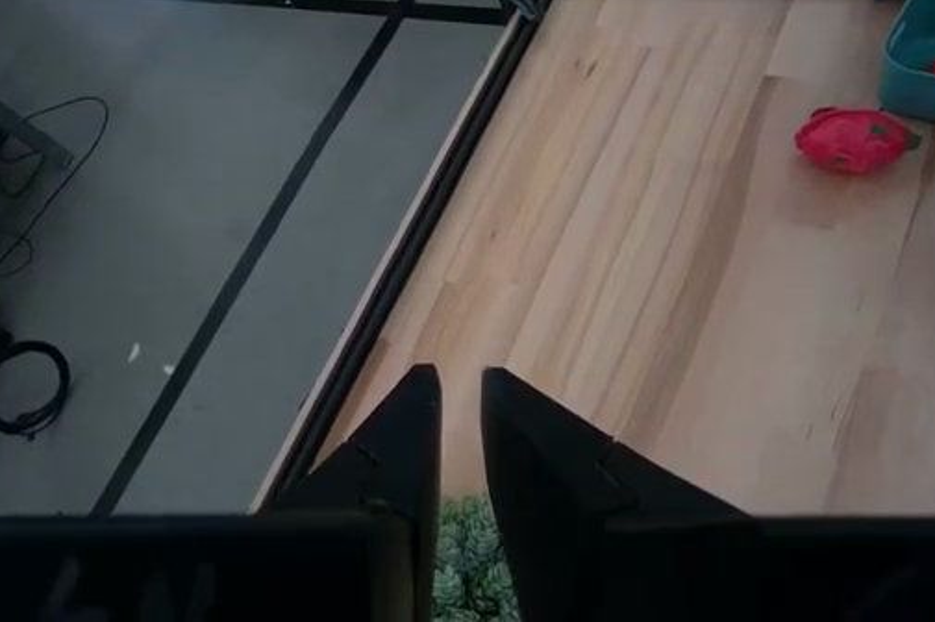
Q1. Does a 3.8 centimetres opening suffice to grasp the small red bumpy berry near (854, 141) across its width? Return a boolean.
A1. false

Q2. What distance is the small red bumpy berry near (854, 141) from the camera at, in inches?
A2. 19 inches

